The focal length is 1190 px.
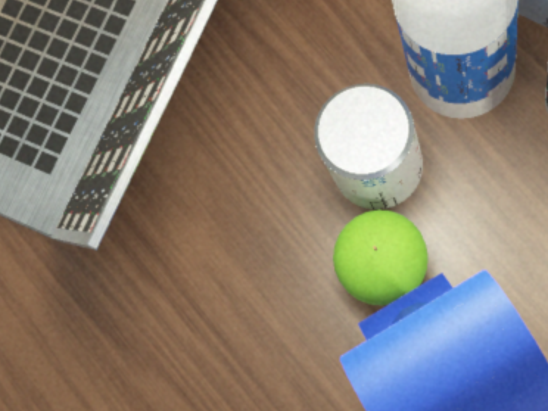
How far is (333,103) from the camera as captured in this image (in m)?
0.877

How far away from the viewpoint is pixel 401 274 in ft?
2.923

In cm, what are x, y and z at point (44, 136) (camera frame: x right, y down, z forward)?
(-19.5, -5.9, 102.1)

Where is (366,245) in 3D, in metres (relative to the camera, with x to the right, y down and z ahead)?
(0.069, 0.030, 0.893)

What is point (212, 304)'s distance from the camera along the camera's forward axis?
38.38 inches

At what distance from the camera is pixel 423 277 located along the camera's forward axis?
0.916 meters

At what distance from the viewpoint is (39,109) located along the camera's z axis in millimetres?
1028

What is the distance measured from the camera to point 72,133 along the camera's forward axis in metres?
1.018

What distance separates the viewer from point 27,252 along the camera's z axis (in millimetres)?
1014

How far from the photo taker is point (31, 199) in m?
1.011

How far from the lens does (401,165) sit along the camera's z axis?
869 mm
